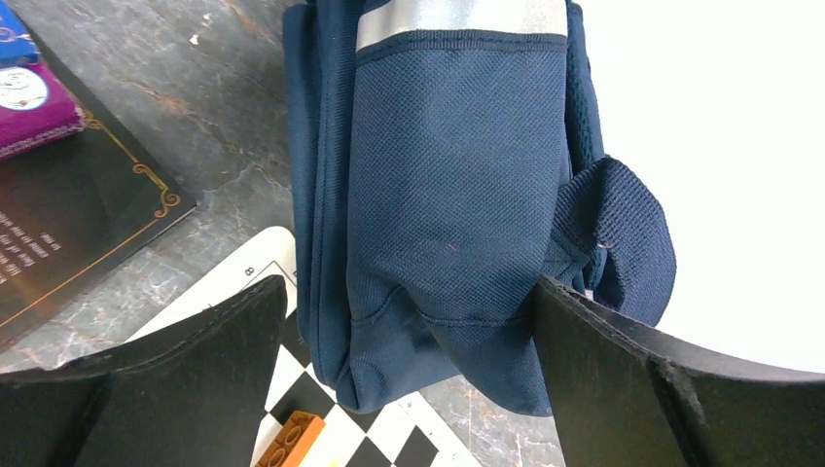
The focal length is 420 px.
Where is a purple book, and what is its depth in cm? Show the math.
Pixel: (41, 114)
Edges: (42, 65), (42, 144)
Span in the image = 144 - 65 = 79 px
Physical span ≈ 3.9 cm
Distance from the camera = focal length × physical span / span in the image = 420 × 3.9 / 79 = 20.7 cm
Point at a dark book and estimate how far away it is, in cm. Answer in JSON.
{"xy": [92, 199], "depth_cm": 23.1}
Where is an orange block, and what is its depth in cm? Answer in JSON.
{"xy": [296, 432], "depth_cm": 27.5}
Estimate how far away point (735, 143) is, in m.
0.47
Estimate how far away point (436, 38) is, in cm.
12.3
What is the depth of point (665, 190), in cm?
53.7
